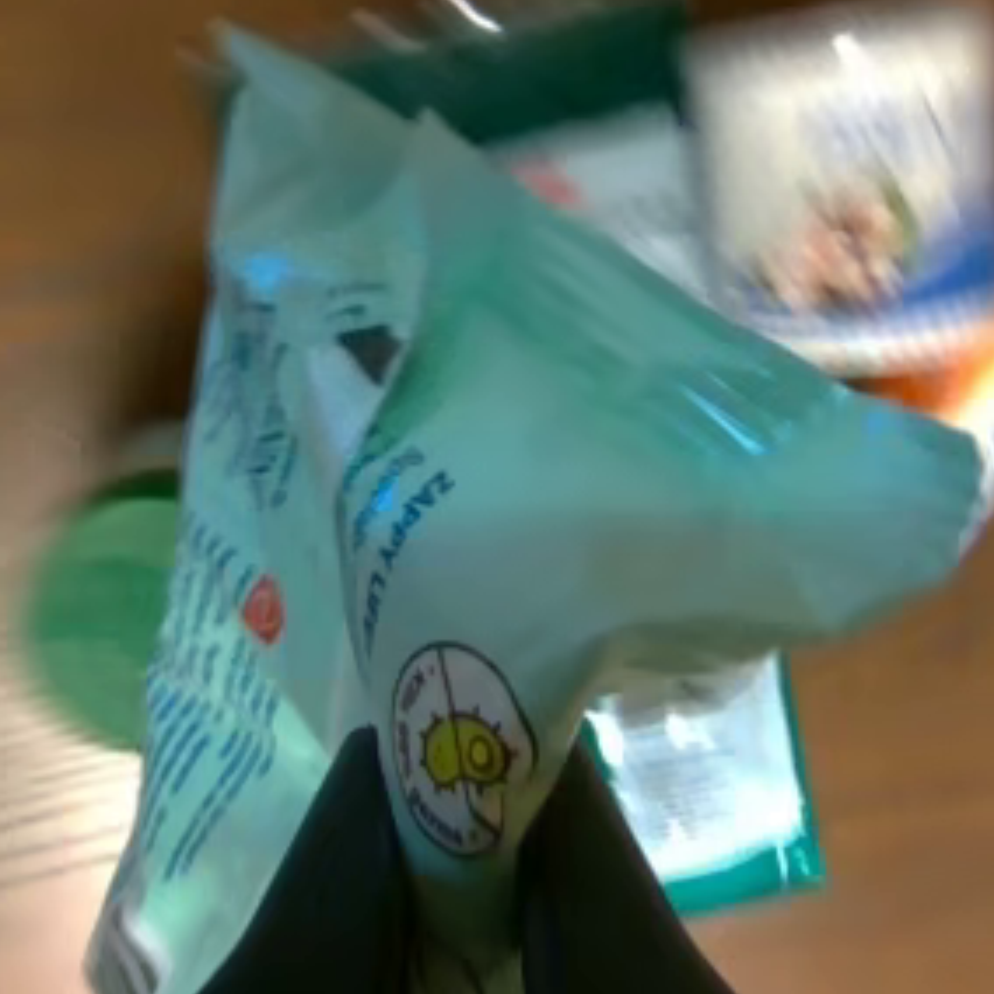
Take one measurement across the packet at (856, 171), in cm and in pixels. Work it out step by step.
Actual size ≈ 10.7 cm
Edges: (835, 4), (882, 372)
Size in pixels = √((882 − 835)² + (372 − 4)²) = 371 px
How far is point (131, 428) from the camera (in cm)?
33.4
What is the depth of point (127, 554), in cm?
27.3
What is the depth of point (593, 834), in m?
0.071
